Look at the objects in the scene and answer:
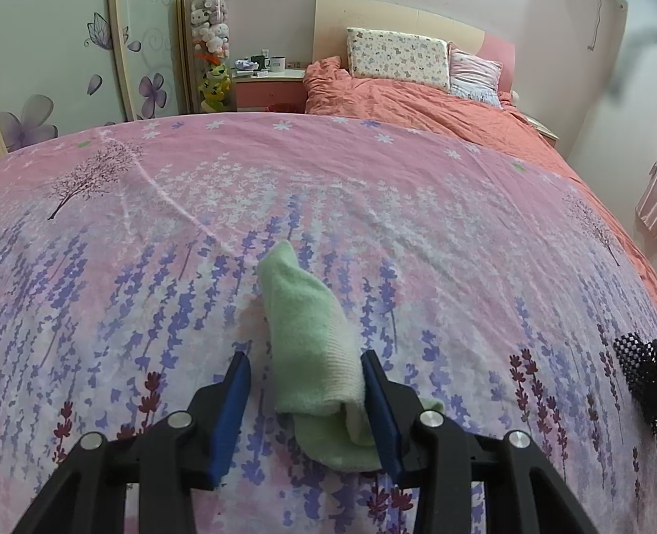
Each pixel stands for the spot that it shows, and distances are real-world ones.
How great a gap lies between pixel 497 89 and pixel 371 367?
2381 millimetres

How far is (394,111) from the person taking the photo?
46.11 inches

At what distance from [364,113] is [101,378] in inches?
47.24

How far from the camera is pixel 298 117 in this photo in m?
0.319

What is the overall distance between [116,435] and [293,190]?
18.5 cm

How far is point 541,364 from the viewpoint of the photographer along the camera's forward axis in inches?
5.40

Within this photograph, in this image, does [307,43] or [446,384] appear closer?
[446,384]

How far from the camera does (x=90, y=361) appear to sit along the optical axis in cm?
10.9

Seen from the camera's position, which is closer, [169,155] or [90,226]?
[90,226]

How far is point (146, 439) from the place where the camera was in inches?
2.21

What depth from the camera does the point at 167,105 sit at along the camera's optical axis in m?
1.498

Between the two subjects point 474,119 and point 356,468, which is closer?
point 356,468

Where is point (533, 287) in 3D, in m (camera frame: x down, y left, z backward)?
(0.011, -0.142, -0.178)

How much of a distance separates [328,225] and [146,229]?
11.8 centimetres

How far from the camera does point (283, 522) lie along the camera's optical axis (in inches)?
3.17

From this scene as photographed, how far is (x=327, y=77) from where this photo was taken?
1.405m

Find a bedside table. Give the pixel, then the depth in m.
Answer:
(267, 84), 1.523 m

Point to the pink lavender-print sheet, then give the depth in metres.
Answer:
(132, 274), 0.147 metres

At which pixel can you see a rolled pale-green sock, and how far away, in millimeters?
(307,334), 101 millimeters

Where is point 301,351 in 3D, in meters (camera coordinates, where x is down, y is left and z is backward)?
(0.028, 0.009, -0.098)
